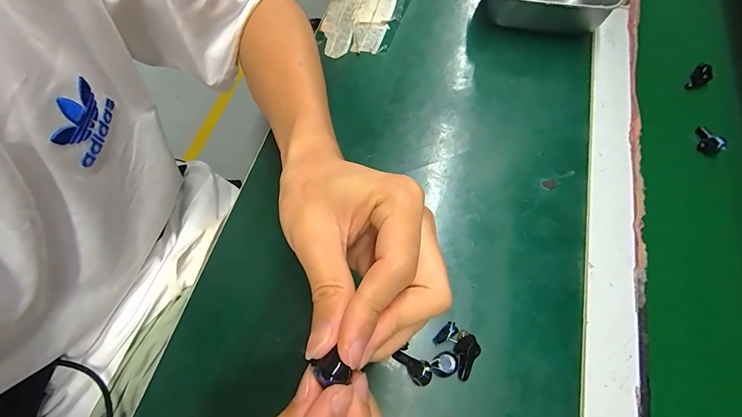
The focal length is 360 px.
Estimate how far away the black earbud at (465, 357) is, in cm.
26.0
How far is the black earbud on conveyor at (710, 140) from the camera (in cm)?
34.5
